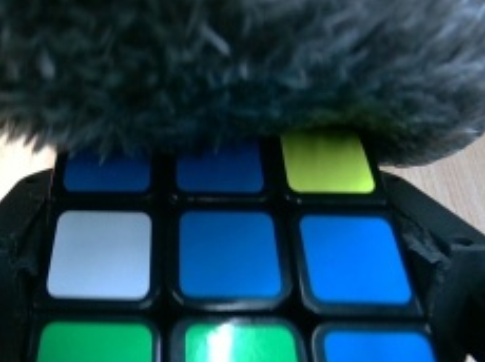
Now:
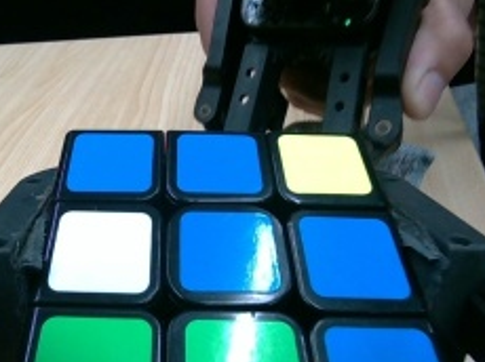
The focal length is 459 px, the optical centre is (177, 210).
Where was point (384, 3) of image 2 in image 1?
out of view
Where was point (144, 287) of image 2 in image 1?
moved
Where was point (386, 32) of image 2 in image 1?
out of view
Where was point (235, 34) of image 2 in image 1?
out of view
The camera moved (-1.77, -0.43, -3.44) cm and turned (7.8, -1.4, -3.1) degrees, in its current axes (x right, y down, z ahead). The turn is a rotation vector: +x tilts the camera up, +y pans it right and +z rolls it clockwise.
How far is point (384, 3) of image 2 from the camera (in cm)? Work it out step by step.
Match in image 1: out of view, so can't triangulate
Depth: about 15.4 cm
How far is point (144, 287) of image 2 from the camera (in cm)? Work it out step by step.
Match in image 1: it moved, so can't triangulate
Depth: about 7.1 cm
